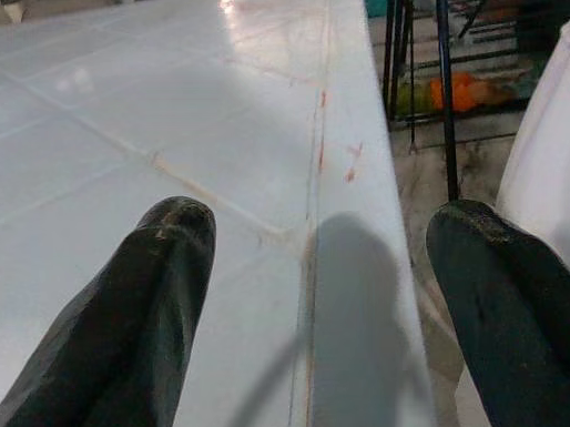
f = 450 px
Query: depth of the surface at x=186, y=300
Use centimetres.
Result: The surface at x=186, y=300 sits about 8.3 cm away.
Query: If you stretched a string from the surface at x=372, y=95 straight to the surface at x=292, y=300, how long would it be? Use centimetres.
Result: Just about 14.6 cm.
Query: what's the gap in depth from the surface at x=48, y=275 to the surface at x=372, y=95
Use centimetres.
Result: Depth difference is 7.0 cm.
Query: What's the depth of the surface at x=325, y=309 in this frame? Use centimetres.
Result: Roughly 14.1 cm.
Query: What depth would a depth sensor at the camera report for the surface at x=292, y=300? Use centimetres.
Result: 14.6 cm.
